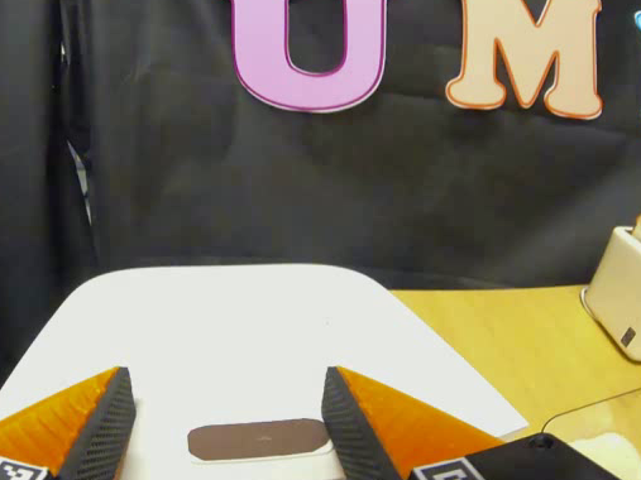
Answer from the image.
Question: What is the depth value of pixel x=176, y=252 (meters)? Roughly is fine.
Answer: 0.71

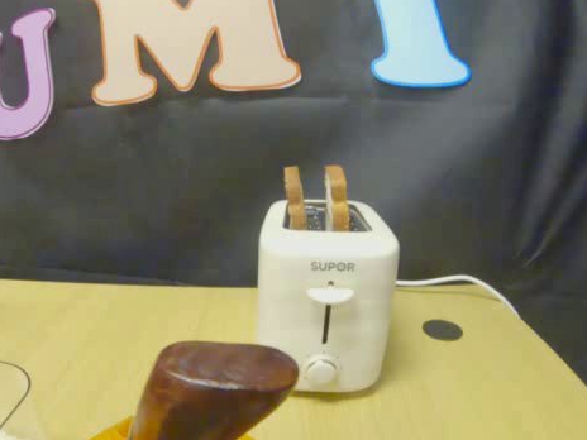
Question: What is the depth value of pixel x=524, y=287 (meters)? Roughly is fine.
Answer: 0.67

